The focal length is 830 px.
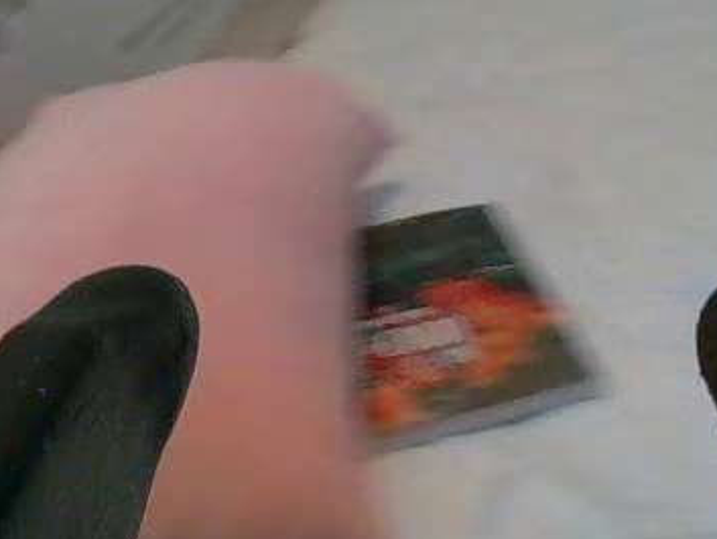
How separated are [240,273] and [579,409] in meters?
0.187

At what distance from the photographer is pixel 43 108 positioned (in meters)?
0.625

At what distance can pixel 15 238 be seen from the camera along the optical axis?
1.237ft

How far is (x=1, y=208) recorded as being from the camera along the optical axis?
1.328 ft

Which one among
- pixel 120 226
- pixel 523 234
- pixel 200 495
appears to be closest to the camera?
pixel 200 495

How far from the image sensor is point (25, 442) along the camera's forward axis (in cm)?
6.6

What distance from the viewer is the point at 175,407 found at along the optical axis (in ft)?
0.340

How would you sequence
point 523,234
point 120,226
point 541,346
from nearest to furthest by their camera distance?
point 120,226 < point 541,346 < point 523,234

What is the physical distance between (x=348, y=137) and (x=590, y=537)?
0.922 feet

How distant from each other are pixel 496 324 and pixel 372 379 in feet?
0.262

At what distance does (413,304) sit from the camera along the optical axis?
1.685ft

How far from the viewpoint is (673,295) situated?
18.94 inches

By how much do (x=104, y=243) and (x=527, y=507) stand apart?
8.98 inches

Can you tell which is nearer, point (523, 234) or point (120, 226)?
point (120, 226)

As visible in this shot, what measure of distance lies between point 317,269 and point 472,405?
108mm

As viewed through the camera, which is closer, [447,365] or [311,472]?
[311,472]

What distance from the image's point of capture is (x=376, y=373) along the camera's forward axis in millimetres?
468

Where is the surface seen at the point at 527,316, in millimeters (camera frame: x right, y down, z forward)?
(98, 27, 485)

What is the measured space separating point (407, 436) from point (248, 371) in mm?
119

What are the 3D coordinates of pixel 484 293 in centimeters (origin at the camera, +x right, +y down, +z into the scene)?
(7.7, 1.4, 51.1)

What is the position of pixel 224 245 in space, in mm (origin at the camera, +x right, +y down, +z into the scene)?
(-61, -12, 384)

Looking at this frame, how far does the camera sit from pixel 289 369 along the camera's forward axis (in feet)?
1.163
